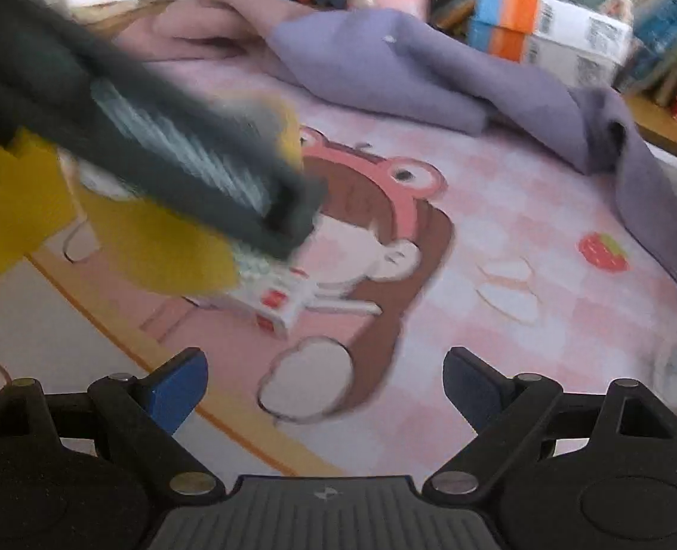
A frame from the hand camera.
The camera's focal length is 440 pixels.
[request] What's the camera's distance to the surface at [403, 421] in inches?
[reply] It's 6.8 inches away.
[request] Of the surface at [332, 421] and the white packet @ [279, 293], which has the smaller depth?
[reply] The surface at [332, 421] is nearer.
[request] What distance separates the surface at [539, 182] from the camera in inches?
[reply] 11.7 inches or so.
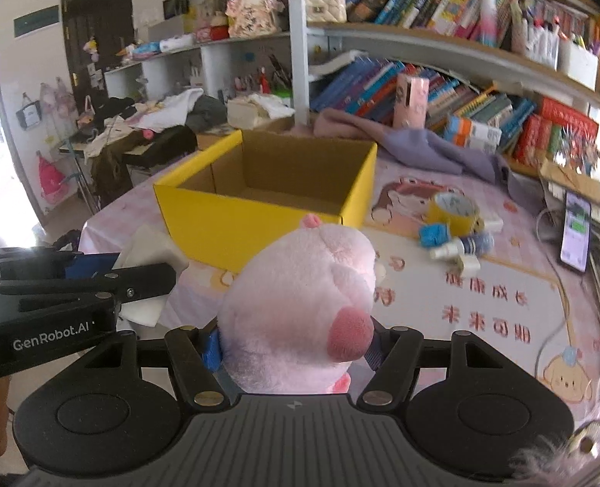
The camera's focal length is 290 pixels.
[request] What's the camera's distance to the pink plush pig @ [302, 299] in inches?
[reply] It's 3.8 inches away.
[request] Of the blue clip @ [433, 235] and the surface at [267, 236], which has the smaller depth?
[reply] The surface at [267, 236] is nearer.
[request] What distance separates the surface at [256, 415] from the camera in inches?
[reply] 2.0 inches or so.
